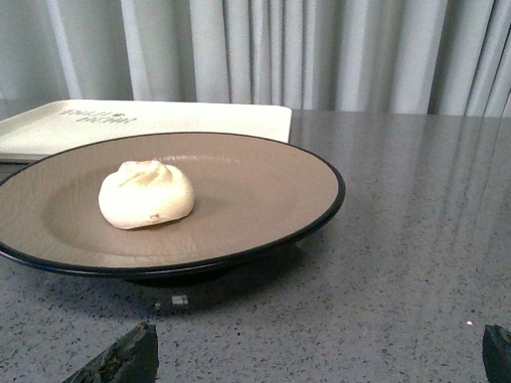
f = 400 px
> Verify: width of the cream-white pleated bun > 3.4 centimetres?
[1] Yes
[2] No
1
